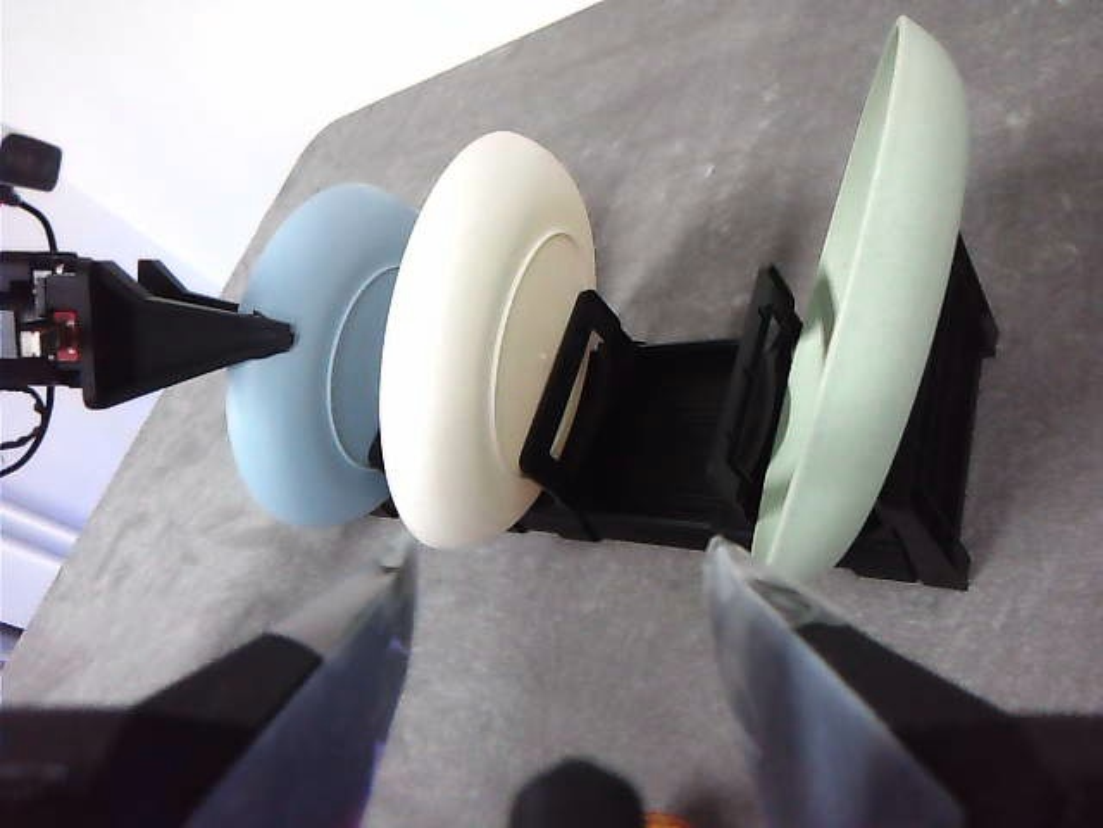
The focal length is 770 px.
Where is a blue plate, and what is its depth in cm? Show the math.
Pixel: (304, 404)
Edge pixels: (299, 523), (332, 186)
Size in pixels = √((332 − 299)² + (523 − 186)²) = 339 px
True size ≈ 17.7 cm
Depth = focal length × true size ÷ size in pixels = 770 × 17.7 ÷ 339 = 40.2 cm
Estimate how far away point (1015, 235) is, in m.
0.36
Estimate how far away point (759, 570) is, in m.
0.12
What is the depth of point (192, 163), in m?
1.08
